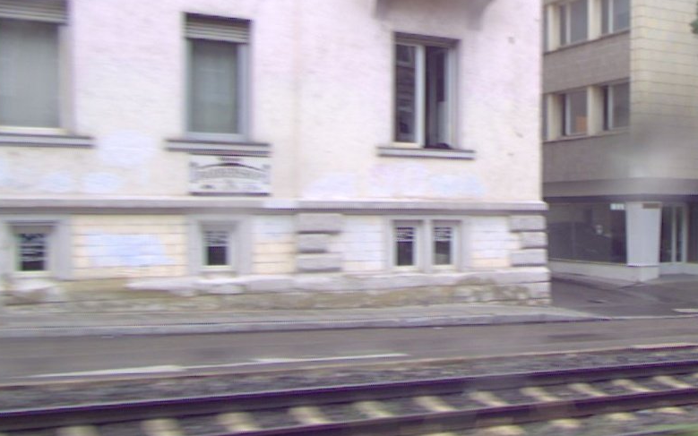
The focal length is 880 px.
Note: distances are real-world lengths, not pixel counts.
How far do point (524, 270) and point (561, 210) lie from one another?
13.2 metres

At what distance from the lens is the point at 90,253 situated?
16.1m

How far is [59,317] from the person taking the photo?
47.3ft

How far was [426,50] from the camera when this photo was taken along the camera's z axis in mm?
19442

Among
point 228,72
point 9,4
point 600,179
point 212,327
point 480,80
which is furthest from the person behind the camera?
point 600,179

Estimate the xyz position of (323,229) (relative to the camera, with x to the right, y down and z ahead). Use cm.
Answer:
(-45, 23, 1753)

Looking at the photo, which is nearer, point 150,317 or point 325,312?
point 150,317

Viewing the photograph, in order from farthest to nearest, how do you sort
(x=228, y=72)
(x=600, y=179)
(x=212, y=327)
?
(x=600, y=179) > (x=228, y=72) > (x=212, y=327)

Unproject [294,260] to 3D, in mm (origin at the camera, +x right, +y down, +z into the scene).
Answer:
(-994, 794, 17294)

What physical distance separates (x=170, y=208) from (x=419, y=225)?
16.4 feet

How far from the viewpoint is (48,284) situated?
619 inches

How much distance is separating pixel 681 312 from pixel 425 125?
26.8ft

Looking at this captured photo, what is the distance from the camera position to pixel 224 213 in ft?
55.9

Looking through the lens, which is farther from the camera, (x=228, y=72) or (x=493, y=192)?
(x=493, y=192)

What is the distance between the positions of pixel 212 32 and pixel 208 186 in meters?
2.77

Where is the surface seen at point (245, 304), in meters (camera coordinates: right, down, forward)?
(-1.80, 1.52, 16.32)

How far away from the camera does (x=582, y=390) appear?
920 cm

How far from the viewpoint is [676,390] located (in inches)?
336

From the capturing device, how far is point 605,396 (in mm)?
8254

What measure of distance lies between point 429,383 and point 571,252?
67.1 ft

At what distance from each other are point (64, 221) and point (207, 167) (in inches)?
101

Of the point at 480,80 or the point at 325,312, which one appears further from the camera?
the point at 480,80

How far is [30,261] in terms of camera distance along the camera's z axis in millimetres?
15987
